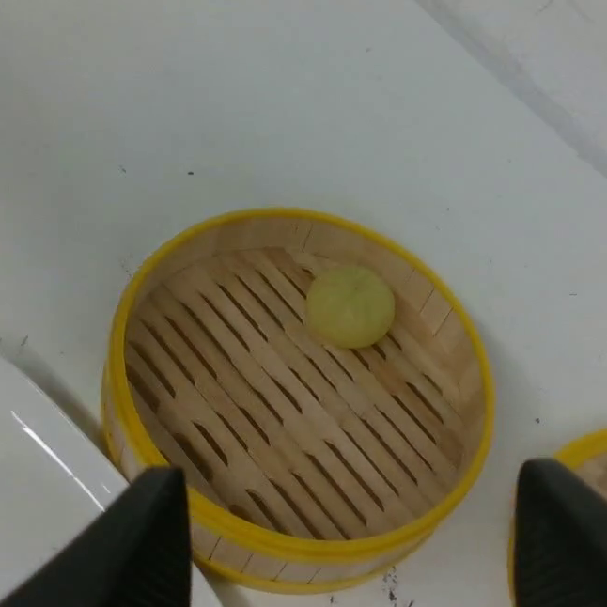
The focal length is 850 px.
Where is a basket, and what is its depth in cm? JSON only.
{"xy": [325, 439], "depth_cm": 49.8}
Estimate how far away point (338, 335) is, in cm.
51.7
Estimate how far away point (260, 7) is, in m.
0.77
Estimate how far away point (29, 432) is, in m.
0.47
